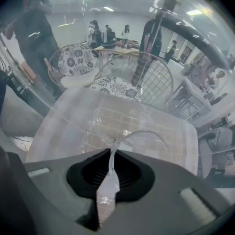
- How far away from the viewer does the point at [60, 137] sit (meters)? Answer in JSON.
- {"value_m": 0.164}
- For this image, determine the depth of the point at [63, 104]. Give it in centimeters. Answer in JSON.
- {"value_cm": 20.5}
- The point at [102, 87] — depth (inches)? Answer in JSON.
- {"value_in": 19.8}
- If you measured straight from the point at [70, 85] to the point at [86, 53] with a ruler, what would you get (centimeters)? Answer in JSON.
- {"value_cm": 41.1}
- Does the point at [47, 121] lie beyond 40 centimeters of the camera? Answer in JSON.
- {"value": false}
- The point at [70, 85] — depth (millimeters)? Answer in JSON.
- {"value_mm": 499}
